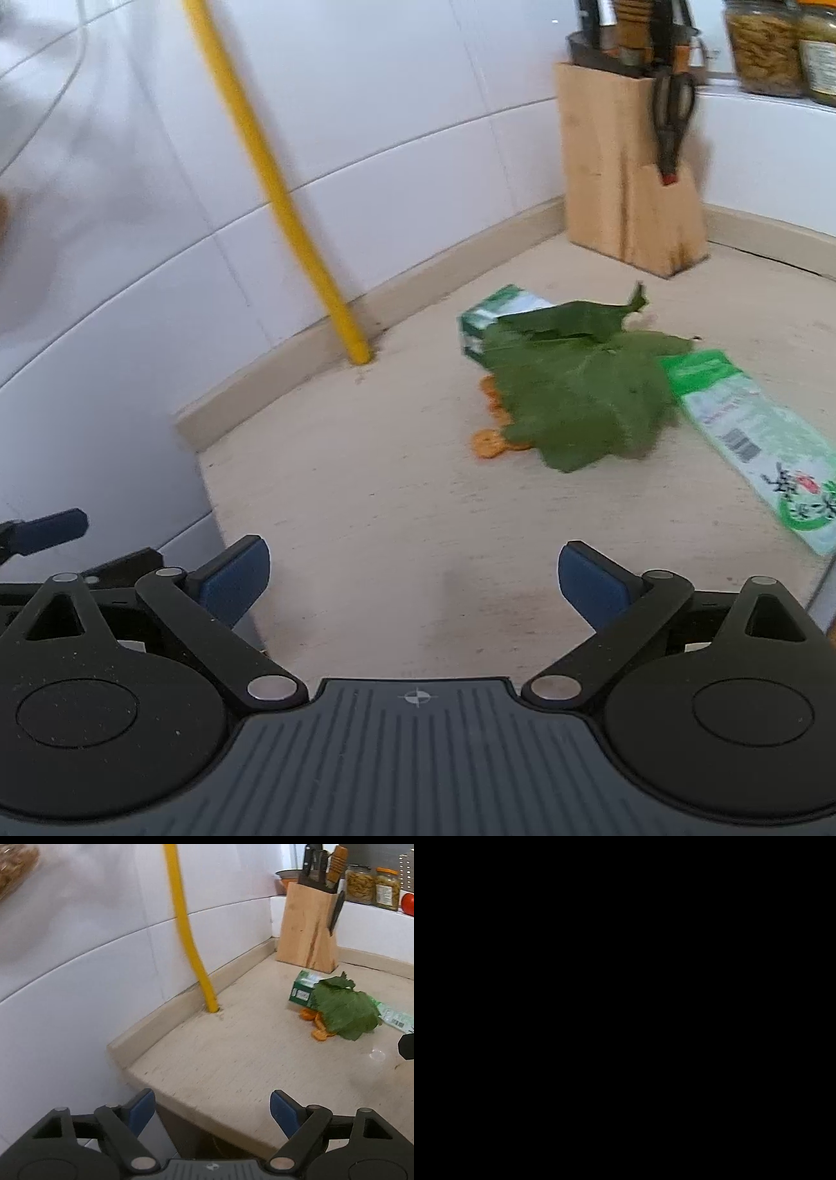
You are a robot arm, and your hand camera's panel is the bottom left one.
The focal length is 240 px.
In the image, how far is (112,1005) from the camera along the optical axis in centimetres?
30.4

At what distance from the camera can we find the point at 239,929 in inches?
20.74

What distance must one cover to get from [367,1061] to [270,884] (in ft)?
1.877

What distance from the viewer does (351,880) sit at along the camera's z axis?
0.478 meters

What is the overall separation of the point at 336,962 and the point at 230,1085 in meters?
0.458

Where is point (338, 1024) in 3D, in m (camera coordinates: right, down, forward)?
(0.193, 0.015, 0.307)

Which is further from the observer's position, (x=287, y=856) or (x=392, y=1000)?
(x=287, y=856)

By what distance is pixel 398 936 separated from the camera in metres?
0.444

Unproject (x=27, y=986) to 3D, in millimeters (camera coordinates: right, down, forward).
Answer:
(-196, -34, 201)

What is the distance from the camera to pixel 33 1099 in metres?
0.217

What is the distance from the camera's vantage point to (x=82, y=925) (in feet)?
0.797

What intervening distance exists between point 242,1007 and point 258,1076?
17.0cm

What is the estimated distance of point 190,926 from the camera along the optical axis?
36.9 centimetres

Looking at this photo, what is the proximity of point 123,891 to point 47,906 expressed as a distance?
10.9 centimetres

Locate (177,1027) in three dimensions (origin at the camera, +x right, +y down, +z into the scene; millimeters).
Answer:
(-48, 26, 389)

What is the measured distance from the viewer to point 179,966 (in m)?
0.395

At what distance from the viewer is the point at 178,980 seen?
39.9 centimetres

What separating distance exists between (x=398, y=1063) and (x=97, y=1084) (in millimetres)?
431

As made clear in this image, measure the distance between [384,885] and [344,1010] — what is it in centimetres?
45.0

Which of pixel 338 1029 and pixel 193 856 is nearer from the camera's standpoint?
pixel 338 1029

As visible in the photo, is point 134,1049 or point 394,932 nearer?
point 134,1049

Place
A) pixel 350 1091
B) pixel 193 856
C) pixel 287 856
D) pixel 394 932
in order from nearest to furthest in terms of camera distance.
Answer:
pixel 350 1091
pixel 193 856
pixel 394 932
pixel 287 856

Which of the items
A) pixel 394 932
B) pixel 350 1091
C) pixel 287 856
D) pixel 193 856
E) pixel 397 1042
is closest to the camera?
pixel 350 1091
